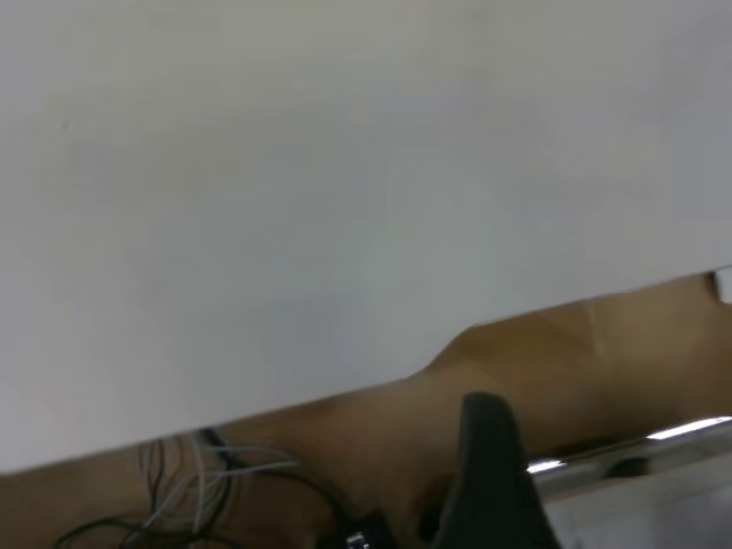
Point (515, 280) is how far from the camera? [cm]
48.1
What is the depth value of point (356, 85)? [cm]
50.3
how far away is point (572, 138) from the camera in this shot
[cm]
49.9
need distance point (228, 127) to point (572, 138)
[cm]
24.3
Based on this photo, what's the distance between point (515, 280) and point (527, 137)? [cm]
10.4
How far is point (244, 374) from where the picture was taken? [cm]
46.7
Straight-line distance, point (356, 85) to point (244, 374)? [cm]
21.9
